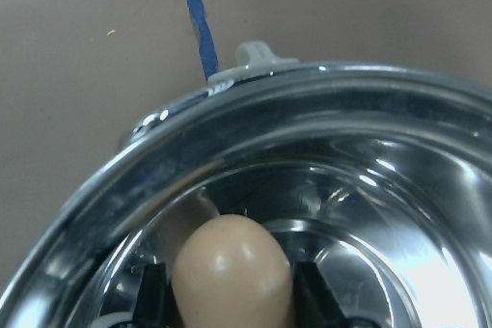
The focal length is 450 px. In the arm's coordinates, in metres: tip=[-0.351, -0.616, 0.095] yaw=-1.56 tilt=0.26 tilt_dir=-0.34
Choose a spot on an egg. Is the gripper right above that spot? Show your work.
Egg: at (232, 279)
Going straight down, the gripper lands at: (229, 291)
Gap right in the picture ≈ -0.004 m
Gap up in the picture ≈ 0.010 m
Picture right, in the arm's axes = (cos(yaw), sin(yaw)) = (cos(-1.56), sin(-1.56)) = (0.011, -1.000)
Picture up, in the arm's axes = (-sin(yaw), cos(yaw)) = (1.000, 0.011)
Move = gap right * picture right + gap up * picture up = -0.004 * (0.011, -1.000) + 0.010 * (1.000, 0.011) = (0.010, 0.004) m
New position = tip + move = (-0.351, -0.616) + (0.010, 0.004) = (-0.341, -0.612) m
Distance to move = sqrt(0.010^2 + 0.004^2) = 0.011 m
Lined up (within 0.02 m)? 0.011 < 0.02, so yes
